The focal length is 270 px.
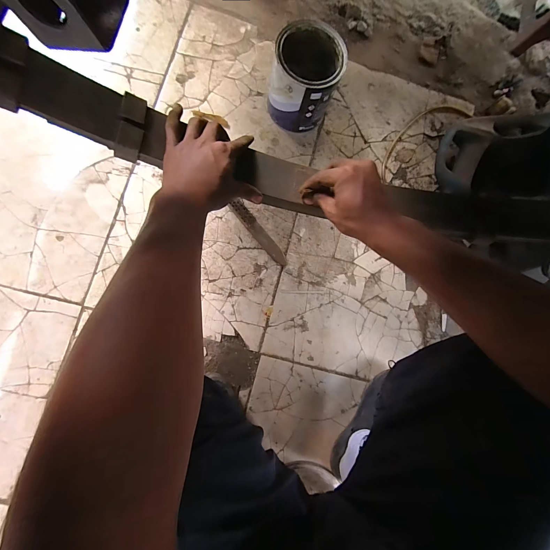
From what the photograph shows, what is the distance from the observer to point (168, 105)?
2.114 ft

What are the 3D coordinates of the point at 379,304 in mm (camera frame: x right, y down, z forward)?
(261, 74, 680)

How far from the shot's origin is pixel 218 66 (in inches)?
26.00

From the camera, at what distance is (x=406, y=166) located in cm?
71.8

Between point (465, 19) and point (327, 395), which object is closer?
point (327, 395)

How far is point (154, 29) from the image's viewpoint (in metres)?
0.645

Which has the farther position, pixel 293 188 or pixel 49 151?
pixel 49 151

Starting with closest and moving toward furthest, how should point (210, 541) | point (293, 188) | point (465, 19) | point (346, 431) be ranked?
point (210, 541) < point (293, 188) < point (346, 431) < point (465, 19)

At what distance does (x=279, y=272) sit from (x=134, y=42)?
638 millimetres

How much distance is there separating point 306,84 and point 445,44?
1.545ft

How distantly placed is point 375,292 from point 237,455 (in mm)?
531

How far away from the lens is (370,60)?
2.351 ft

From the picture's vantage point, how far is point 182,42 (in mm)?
654

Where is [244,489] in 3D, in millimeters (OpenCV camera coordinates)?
(-28, 198, 250)

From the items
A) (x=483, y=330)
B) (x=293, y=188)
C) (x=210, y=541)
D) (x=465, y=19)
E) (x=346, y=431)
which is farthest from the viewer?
(x=465, y=19)

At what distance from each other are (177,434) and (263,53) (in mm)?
838

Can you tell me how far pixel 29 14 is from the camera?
170mm

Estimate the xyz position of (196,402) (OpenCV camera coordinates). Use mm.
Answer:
(-56, 92, 194)

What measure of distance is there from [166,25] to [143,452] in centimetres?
87.6

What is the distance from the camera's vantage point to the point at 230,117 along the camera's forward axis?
66.0 cm

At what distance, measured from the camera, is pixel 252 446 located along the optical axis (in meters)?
0.276

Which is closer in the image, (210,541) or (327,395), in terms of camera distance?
(210,541)

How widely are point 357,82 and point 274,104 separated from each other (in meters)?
0.251
